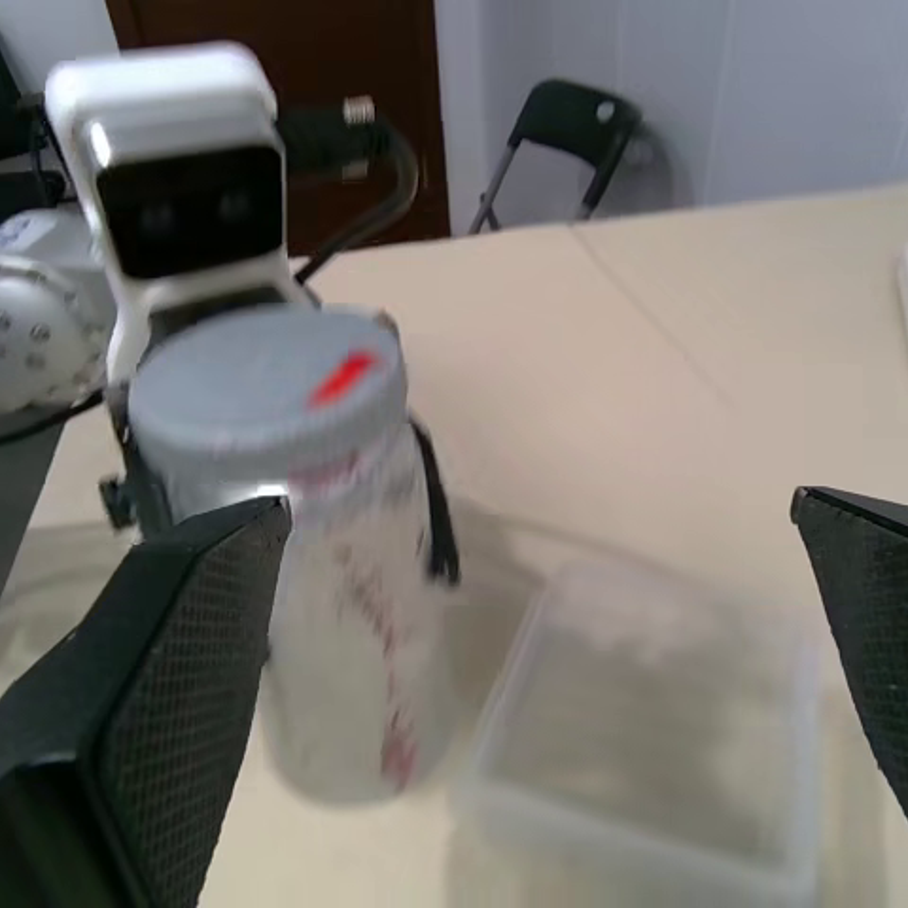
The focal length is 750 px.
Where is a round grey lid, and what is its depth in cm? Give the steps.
Location: (261, 392)
Edges: (129, 393), (405, 393)
Apparent size = 405 - 129 = 276 px
Physical size ≈ 5.5 cm
Distance from the camera = focal length * physical size / apparent size = 750 * 5.5 / 276 = 14.9 cm
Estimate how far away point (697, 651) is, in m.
0.308
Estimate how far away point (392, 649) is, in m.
0.178
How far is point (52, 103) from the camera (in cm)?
16.1
